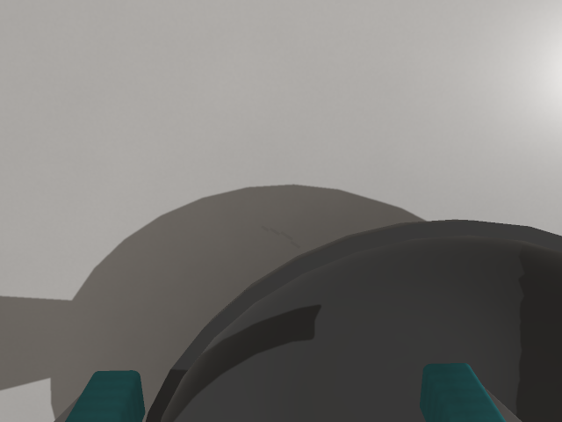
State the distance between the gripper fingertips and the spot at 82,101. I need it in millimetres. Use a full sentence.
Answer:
The distance from the fingertips to the spot at 82,101 is 79 millimetres.
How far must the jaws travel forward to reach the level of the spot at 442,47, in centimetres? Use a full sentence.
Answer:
In the gripper's forward direction, the gap from the tips to the spot at 442,47 measures 3.4 centimetres.
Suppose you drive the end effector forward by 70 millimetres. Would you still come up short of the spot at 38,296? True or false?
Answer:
false
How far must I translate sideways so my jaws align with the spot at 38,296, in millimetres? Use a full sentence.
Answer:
Seen from the wrist camera, the spot at 38,296 is offset from the fingertips by 65 millimetres left.
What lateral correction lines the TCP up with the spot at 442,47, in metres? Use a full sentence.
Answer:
The side offset from the fingertips to the spot at 442,47 works out to 0.038 metres right.
